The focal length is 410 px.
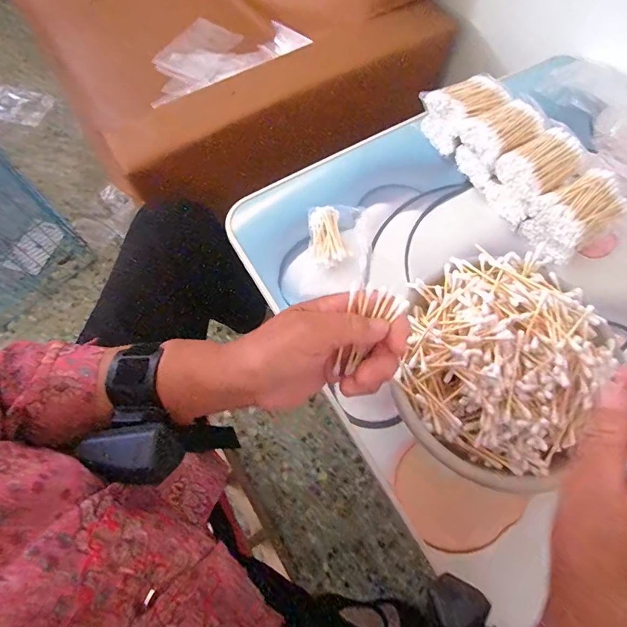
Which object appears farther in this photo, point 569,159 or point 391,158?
point 391,158

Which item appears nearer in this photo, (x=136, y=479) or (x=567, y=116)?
(x=136, y=479)

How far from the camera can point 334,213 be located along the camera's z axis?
1.495 ft

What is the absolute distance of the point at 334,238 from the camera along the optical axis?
0.44 m

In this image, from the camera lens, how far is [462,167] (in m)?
0.49

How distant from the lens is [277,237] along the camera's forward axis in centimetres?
46.2

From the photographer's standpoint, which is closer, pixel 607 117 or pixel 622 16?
pixel 607 117

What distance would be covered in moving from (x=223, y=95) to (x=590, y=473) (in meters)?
0.67

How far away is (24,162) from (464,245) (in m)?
1.28

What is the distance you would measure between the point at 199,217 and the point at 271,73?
288 mm

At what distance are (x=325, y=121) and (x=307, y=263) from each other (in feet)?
0.92

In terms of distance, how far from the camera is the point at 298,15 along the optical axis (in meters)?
1.39

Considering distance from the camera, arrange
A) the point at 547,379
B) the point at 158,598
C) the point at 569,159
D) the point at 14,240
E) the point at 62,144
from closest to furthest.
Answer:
the point at 158,598, the point at 547,379, the point at 569,159, the point at 14,240, the point at 62,144

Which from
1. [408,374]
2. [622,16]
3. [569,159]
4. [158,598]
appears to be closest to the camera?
[158,598]

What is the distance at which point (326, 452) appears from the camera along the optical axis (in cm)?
89.9

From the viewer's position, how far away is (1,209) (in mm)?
1144

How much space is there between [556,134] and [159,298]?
51.0 centimetres

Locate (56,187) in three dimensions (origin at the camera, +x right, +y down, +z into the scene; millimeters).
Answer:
(-774, -384, 1216)

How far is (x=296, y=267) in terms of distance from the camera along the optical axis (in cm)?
44.4

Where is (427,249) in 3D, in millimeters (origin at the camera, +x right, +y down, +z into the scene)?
(129, -73, 451)

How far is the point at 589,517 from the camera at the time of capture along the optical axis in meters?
0.20

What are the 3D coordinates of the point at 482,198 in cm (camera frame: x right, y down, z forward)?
(20.0, -13.7, 47.0)

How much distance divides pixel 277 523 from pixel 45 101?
4.475 ft
